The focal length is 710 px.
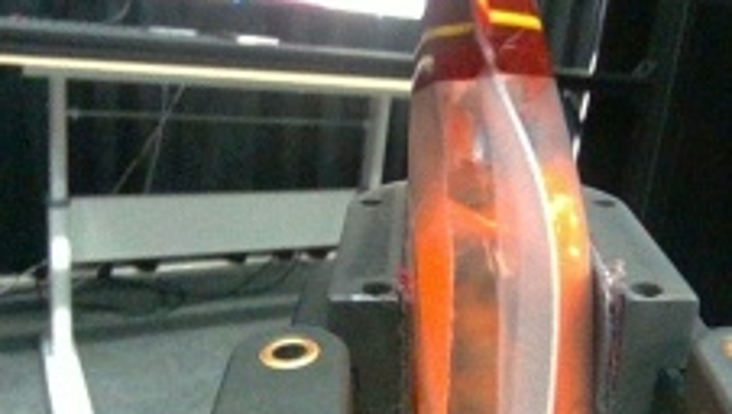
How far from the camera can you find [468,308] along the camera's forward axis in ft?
0.235

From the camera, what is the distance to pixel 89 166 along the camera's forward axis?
176.4 centimetres

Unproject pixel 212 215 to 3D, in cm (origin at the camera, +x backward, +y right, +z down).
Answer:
(-177.4, -37.6, 2.1)

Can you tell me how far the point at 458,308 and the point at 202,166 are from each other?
1.921 m

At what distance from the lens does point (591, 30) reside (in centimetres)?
149.4

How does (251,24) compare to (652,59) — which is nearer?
(652,59)

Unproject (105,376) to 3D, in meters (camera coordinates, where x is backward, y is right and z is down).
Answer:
(-1.611, -0.581, 0.382)

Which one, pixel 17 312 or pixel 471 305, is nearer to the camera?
pixel 471 305

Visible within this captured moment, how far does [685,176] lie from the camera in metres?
1.452

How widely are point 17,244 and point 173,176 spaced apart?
42.3 centimetres

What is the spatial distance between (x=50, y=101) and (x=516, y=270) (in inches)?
60.32

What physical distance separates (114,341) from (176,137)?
1.768 feet

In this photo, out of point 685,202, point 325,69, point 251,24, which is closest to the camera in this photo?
point 325,69

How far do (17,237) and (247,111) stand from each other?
0.668m

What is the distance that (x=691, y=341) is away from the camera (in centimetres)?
7.1

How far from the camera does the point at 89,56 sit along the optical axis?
99.6 cm

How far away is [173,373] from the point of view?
1.665 meters

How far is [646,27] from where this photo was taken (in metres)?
1.474

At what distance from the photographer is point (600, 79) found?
55.32 inches

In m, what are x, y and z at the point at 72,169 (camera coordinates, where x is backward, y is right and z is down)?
(-1.747, -0.702, -0.089)

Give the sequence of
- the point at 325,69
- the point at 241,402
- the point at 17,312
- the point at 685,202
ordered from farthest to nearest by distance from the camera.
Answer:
the point at 17,312, the point at 685,202, the point at 325,69, the point at 241,402

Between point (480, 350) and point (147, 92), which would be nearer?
point (480, 350)
